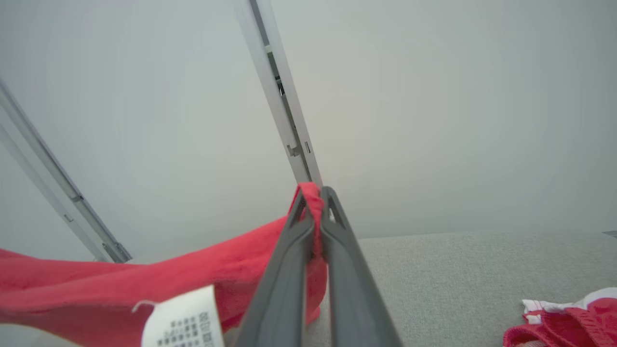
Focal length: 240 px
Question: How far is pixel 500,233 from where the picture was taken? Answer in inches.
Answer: About 15.4 in.

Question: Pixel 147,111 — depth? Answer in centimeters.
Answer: About 75.1 cm.

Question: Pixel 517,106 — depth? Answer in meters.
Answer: About 0.514 m.

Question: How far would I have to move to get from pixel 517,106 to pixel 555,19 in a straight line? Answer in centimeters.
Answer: About 17.5 cm.

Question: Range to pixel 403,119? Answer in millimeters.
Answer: About 587 mm.

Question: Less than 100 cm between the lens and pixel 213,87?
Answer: Yes.

